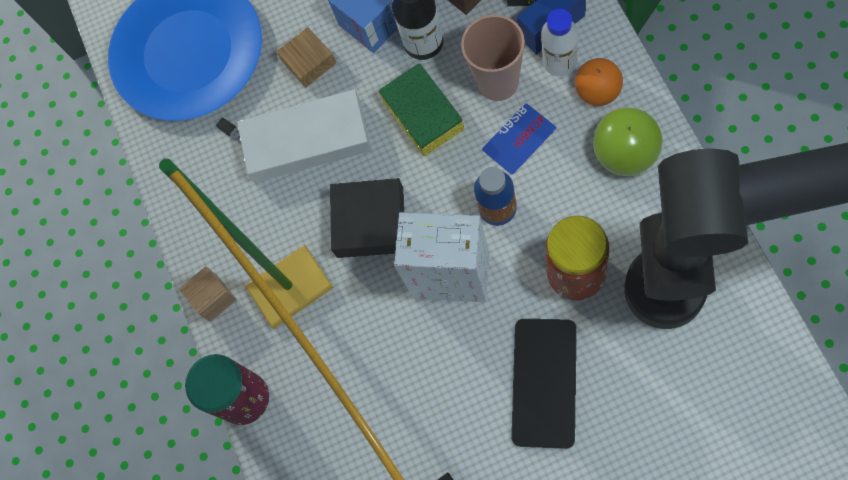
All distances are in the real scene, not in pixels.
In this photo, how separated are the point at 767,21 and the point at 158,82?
1.485m

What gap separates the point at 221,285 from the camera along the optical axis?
1.285 m

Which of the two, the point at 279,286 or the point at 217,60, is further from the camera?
the point at 217,60

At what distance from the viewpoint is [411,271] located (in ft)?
3.829

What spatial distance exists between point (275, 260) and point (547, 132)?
0.384m

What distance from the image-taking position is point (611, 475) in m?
1.202

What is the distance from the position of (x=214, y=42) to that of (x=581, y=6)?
49.9 cm

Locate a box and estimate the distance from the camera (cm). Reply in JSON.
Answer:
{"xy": [365, 217], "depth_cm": 129.4}

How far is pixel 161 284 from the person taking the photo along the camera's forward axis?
2.350m

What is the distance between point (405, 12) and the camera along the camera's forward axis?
1.285 metres

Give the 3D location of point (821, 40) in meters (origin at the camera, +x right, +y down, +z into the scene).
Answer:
(0.881, -0.442, 2.315)

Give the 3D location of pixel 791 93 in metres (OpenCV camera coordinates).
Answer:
(0.805, -0.321, 2.288)

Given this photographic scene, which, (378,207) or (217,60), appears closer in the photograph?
(378,207)

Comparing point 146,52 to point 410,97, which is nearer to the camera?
point 410,97

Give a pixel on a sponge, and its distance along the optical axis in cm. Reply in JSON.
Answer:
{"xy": [422, 109], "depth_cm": 133.1}

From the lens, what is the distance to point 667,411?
1.215 metres

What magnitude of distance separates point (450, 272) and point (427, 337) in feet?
0.488

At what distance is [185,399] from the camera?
2.264 metres

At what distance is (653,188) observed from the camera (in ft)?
4.251
